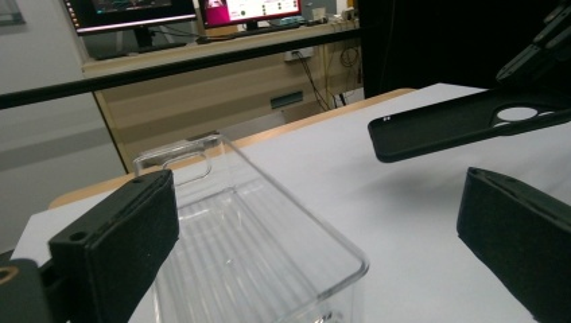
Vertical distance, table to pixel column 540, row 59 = 12.3 centimetres
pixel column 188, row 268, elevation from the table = 0.0 centimetres
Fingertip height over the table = 13.0 centimetres
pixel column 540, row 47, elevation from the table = 13.1 centimetres
